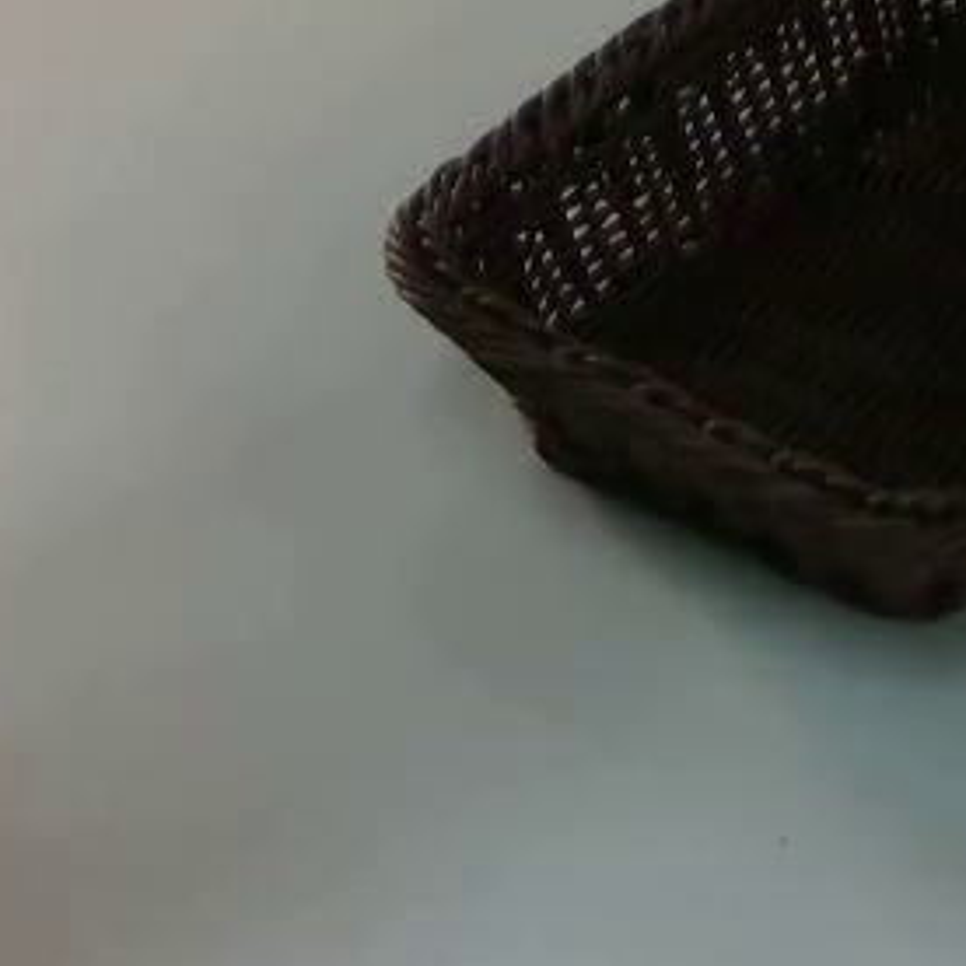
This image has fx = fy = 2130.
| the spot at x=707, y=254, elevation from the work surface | 15 millimetres |
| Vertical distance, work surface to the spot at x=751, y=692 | 0 millimetres |
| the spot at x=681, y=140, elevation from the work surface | 46 millimetres |
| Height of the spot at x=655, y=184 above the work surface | 40 millimetres |
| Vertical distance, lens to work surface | 386 millimetres |
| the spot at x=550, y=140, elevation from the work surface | 67 millimetres |
